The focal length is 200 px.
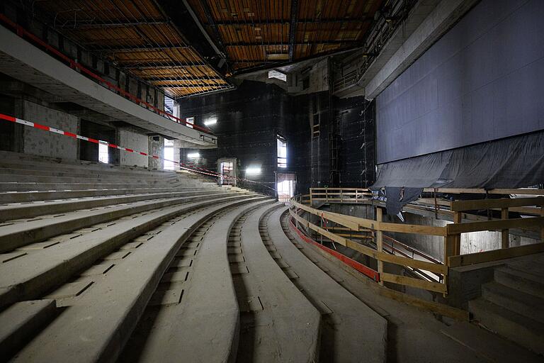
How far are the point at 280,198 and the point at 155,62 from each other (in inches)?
470

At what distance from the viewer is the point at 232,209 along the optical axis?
823 cm

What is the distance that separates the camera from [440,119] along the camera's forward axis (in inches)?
311

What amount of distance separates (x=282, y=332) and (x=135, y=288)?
1298mm

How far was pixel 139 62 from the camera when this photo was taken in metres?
11.5

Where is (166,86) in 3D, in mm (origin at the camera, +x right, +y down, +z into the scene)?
(-7632, -6913, 14711)

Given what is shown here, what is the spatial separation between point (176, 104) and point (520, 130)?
67.6 ft

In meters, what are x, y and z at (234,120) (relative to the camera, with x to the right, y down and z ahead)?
(-3.10, -4.96, 16.61)

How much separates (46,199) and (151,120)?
7950mm

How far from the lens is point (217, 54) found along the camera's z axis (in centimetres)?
1210

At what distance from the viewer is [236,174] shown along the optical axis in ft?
52.7

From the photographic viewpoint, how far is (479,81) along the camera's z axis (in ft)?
21.1

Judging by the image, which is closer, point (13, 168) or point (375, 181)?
point (13, 168)

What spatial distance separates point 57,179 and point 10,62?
147 inches

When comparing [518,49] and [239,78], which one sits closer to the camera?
[518,49]

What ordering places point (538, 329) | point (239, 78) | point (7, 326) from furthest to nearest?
1. point (239, 78)
2. point (538, 329)
3. point (7, 326)

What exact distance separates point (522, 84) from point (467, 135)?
70.8 inches

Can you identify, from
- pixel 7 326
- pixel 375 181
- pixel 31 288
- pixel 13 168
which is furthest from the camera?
pixel 375 181

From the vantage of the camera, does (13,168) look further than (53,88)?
No

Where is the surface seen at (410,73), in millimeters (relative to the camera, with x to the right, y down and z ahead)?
(6467, -5045, 9469)

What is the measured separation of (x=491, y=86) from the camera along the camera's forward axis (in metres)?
6.15

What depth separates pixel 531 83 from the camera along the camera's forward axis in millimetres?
5219

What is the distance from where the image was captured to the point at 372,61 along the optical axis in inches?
423
